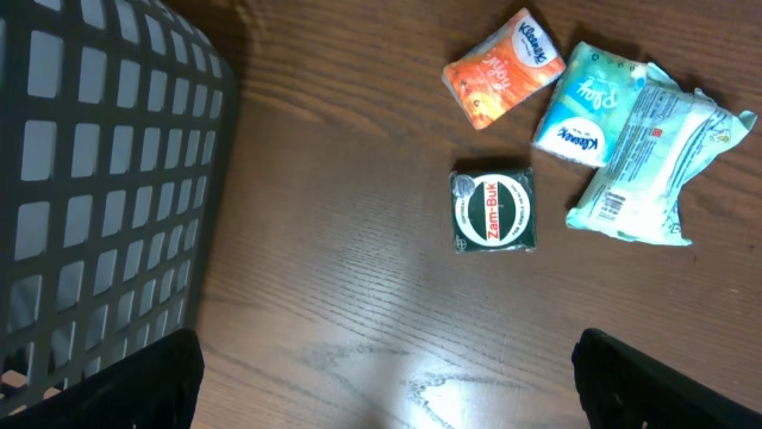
Q1. Along the horizontal axis, does the gripper sit right of the white-green wipes pack located at (681, 130)? Format: JSON
A1. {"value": false}

Q2. As pictured, are the gripper fingers to the right or the left of the orange Kleenex pack located at (514, 63)? Format: JSON
A2. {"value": "left"}

Q3. right or left: where does the square green ointment tin located at (493, 196) have to go to get to the white-green wipes pack located at (681, 130)? Format: JSON
A3. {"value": "right"}

Q4. To bring the square green ointment tin located at (493, 196) over to the white-green wipes pack located at (681, 130), does the robot need to move it down or up in the image? Format: JSON
A4. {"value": "up"}

Q5. vertically in the picture, does the orange Kleenex pack located at (514, 63) go down or up to reach the white-green wipes pack located at (681, 130)? Format: JSON
A5. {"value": "down"}

